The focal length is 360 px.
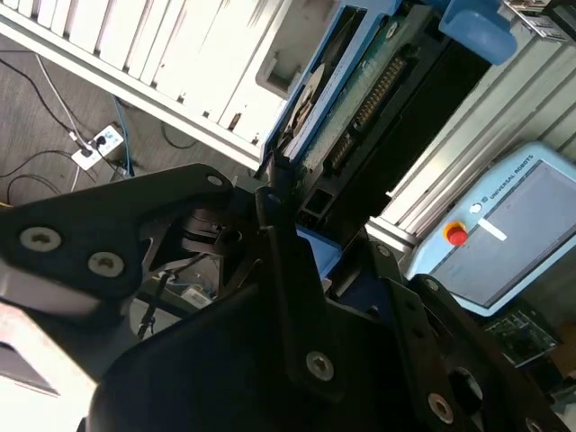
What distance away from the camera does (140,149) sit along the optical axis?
4.707 feet

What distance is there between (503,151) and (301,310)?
1.901 ft

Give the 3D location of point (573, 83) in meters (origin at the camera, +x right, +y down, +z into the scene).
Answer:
(0.395, -0.180, 0.486)

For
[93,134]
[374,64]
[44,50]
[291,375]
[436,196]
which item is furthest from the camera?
[93,134]

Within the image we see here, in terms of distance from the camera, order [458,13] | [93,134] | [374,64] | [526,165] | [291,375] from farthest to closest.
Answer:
[93,134] → [526,165] → [374,64] → [458,13] → [291,375]

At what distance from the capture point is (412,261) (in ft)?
2.009

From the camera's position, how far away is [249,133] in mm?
529

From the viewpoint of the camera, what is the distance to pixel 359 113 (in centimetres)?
11.3

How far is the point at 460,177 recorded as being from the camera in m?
0.564

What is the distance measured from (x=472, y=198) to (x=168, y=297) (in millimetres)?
1613

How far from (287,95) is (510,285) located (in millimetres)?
522

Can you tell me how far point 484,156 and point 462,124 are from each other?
0.068 m

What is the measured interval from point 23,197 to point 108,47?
4.719 ft

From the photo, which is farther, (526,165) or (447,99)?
(526,165)

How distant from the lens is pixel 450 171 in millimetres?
558

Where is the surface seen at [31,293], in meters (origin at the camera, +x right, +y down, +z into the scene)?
(-0.044, 0.014, 0.062)

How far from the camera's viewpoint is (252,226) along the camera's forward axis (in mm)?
114

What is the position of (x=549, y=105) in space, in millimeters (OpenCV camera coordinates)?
(374, -154, 502)

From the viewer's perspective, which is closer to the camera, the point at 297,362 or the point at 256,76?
the point at 297,362

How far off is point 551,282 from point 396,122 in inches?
84.64

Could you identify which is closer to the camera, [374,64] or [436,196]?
[374,64]

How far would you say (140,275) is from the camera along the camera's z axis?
0.071 metres

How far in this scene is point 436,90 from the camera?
104 mm
